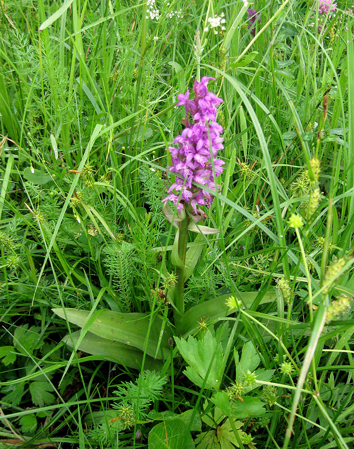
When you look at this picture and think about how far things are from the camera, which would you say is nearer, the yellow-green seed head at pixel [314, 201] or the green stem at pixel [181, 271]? yellow-green seed head
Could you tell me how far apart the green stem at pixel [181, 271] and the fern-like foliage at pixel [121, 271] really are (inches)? 1.7
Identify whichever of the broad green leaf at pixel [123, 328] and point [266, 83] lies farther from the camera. point [266, 83]
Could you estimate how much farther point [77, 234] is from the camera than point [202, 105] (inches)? 4.4
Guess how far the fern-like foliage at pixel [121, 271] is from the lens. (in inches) 14.8
